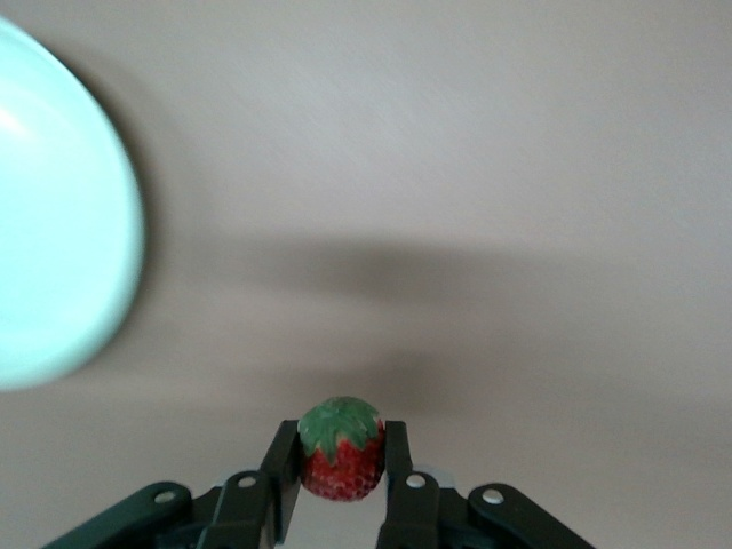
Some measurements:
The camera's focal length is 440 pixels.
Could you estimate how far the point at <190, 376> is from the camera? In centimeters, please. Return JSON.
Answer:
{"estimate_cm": 27.2}
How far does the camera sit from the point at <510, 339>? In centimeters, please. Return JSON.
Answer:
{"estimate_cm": 26.2}
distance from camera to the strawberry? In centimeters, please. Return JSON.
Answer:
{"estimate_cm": 14.1}
